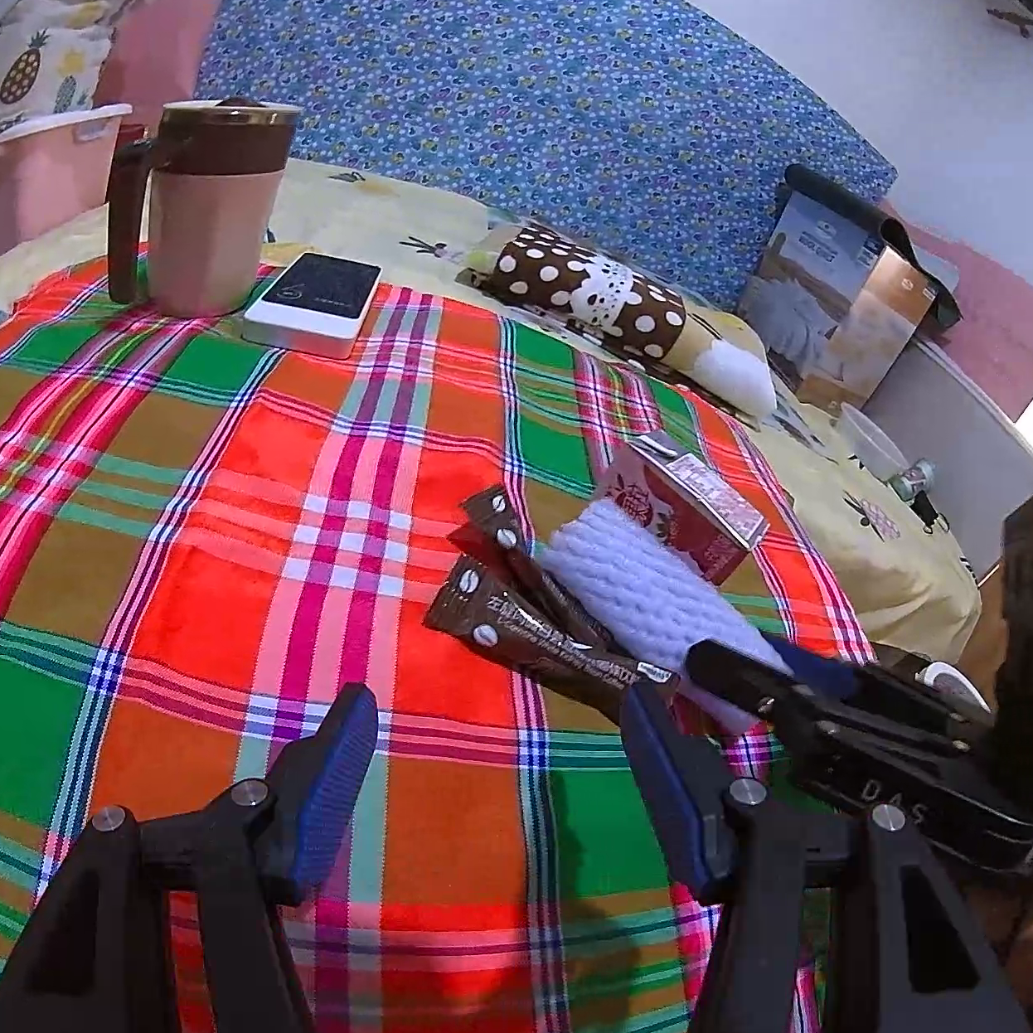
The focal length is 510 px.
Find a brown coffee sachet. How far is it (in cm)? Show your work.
Position in the image: (487, 511)
Opposite edges: (478, 492), (589, 644)
Span in pixels = √((589 − 478)² + (644 − 492)²) = 188 px
Physical span ≈ 7.1 cm
Depth = focal length × physical span ÷ span in pixels = 510 × 7.1 ÷ 188 = 19.3 cm
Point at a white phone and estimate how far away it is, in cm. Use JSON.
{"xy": [312, 308], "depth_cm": 26.5}
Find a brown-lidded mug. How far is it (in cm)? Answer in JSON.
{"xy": [197, 230], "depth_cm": 19.8}
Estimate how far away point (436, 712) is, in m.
0.15
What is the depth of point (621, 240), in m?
1.16
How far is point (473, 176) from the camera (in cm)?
100.2
